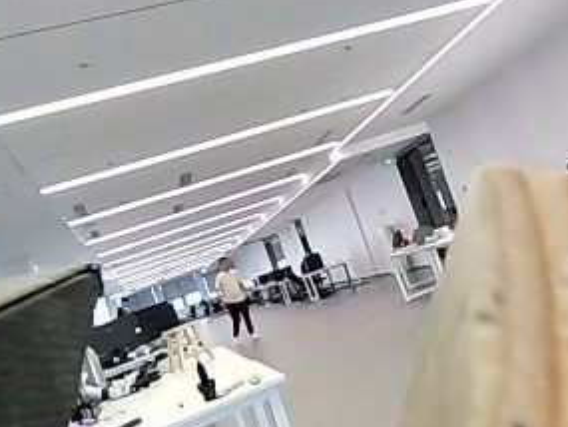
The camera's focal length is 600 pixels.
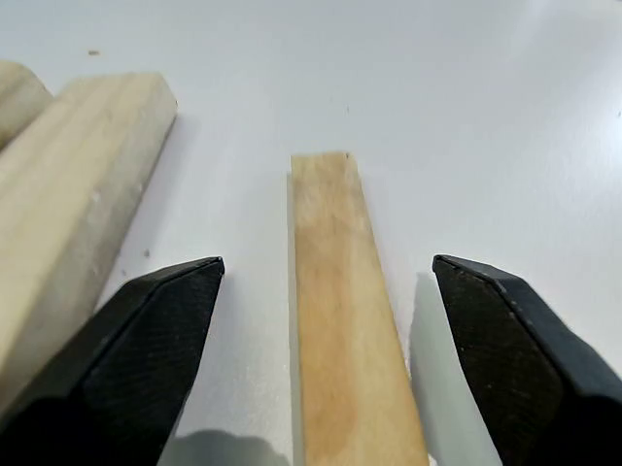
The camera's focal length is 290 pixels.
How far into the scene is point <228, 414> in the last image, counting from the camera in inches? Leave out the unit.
3.2

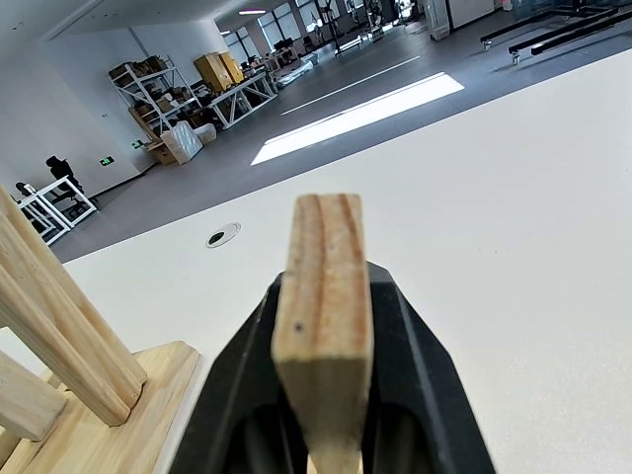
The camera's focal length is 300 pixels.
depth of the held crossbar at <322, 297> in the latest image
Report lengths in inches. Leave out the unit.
2.5

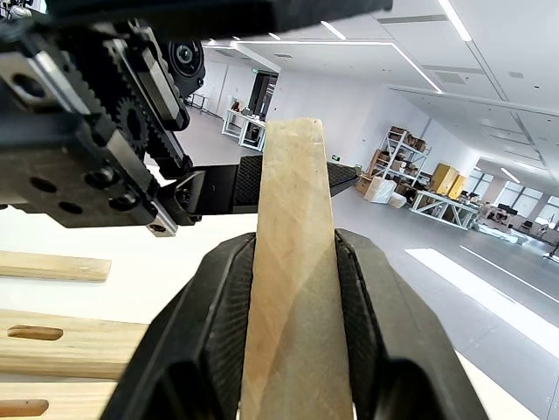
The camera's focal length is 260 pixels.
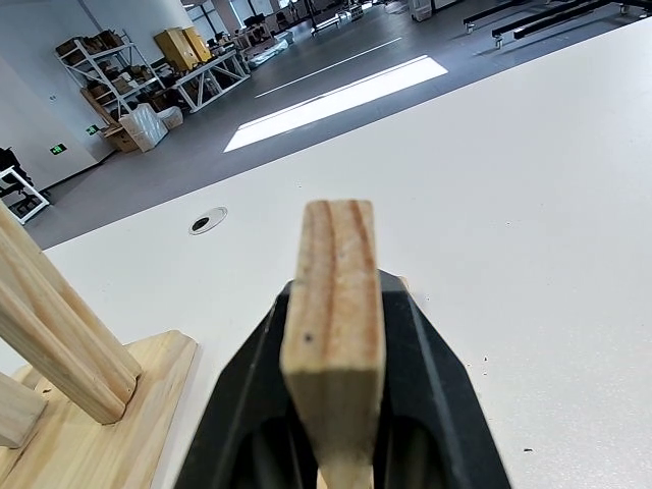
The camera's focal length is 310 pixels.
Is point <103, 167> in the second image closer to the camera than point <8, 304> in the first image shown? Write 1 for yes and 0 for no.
0

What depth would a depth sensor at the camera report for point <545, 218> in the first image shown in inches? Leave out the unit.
3.0

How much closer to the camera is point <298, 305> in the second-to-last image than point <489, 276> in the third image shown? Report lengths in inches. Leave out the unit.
5.6

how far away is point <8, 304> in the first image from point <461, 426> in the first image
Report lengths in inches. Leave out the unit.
2.2

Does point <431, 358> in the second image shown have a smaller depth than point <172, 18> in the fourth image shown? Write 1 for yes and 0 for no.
0

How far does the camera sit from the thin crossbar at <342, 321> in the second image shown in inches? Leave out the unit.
3.2

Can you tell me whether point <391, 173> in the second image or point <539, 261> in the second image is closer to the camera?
point <539, 261> in the second image

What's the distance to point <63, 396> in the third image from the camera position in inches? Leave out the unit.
10.5

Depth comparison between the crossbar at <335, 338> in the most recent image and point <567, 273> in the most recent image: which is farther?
point <567, 273> in the most recent image

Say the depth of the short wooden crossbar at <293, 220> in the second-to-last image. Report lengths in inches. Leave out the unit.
3.8

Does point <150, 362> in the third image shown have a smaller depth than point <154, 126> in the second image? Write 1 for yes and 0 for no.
0

